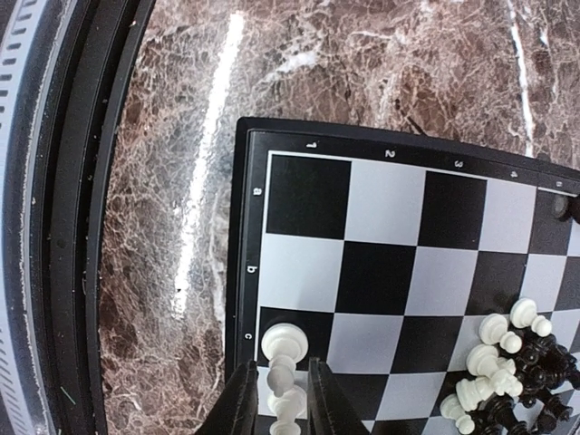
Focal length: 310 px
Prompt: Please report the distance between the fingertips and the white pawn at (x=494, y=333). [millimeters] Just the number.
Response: 100

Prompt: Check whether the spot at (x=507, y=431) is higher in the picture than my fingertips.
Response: no

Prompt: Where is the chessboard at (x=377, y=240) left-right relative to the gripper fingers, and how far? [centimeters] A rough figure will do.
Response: right: 4

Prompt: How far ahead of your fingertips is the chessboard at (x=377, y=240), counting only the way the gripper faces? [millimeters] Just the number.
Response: 43

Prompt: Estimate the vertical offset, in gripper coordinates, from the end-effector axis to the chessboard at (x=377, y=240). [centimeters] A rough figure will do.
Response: up: 3

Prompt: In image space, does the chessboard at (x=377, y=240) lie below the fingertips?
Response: no

